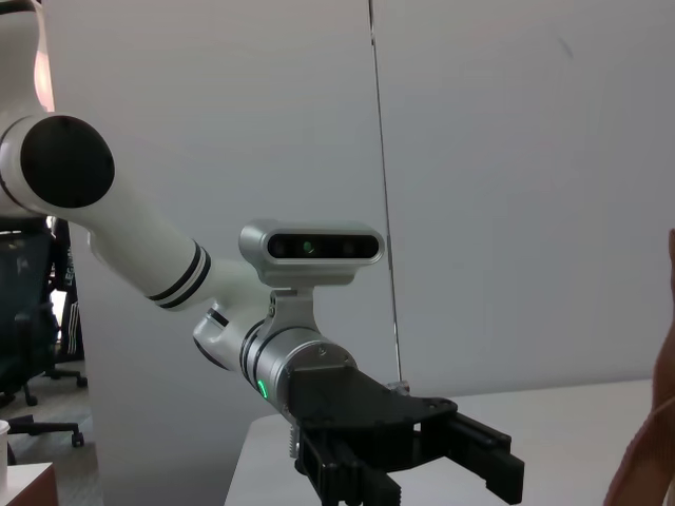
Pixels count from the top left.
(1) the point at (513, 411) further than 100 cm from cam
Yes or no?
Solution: No.
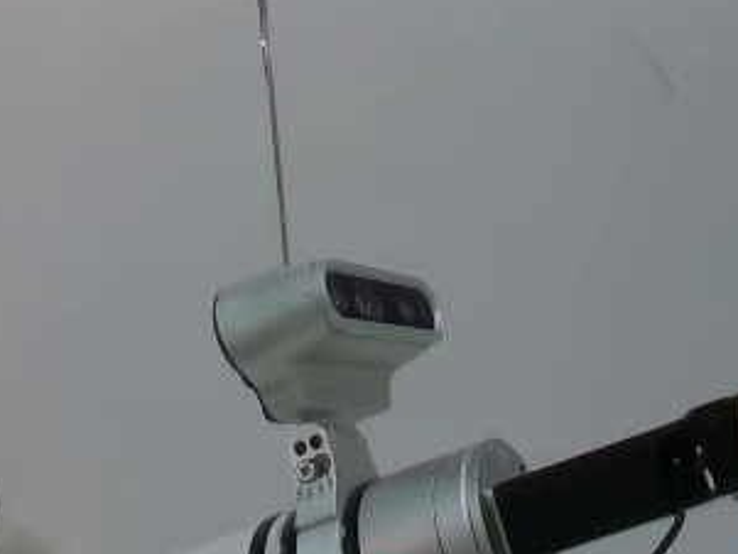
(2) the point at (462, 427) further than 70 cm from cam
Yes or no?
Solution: Yes.
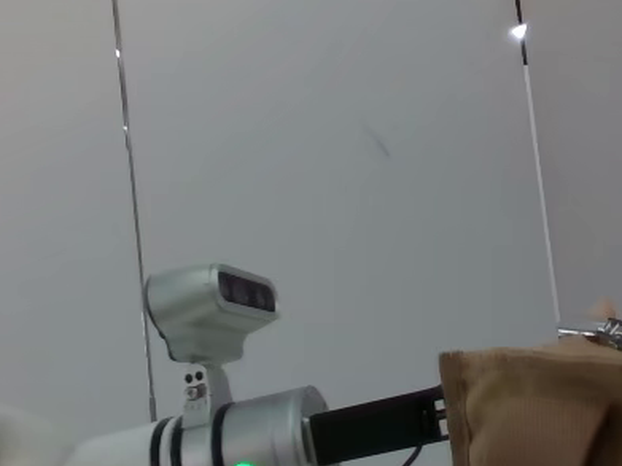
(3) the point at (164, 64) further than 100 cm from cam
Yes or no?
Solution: No.
